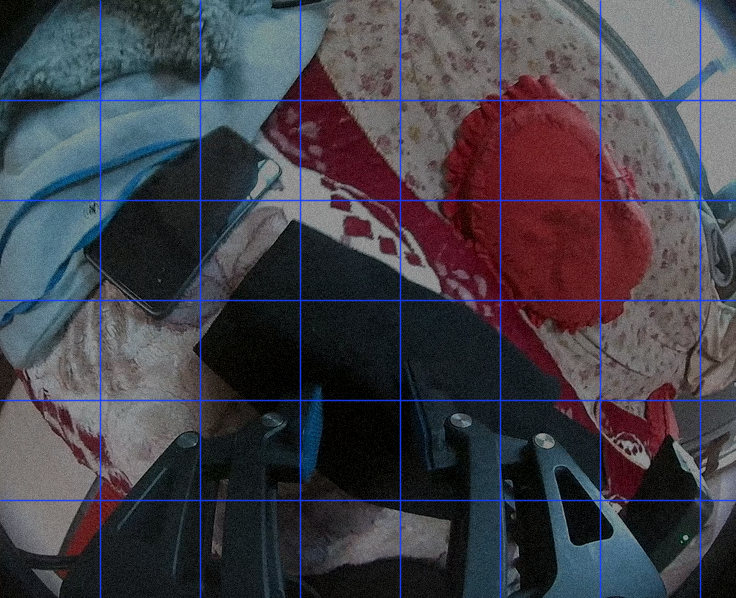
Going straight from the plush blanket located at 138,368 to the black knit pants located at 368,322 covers fourteen centimetres.
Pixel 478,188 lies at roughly thirty-six centimetres from the camera.
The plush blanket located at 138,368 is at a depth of twelve centimetres.
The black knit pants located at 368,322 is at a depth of fifteen centimetres.
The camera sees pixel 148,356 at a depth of thirteen centimetres.
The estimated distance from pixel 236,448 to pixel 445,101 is fifty-two centimetres.
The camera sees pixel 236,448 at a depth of six centimetres.
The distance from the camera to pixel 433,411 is nine centimetres.
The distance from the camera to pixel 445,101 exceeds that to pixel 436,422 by thirty centimetres.
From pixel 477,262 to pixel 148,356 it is thirty-four centimetres.
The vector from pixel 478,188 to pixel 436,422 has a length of thirty-seven centimetres.
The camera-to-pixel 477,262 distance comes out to thirty-three centimetres.
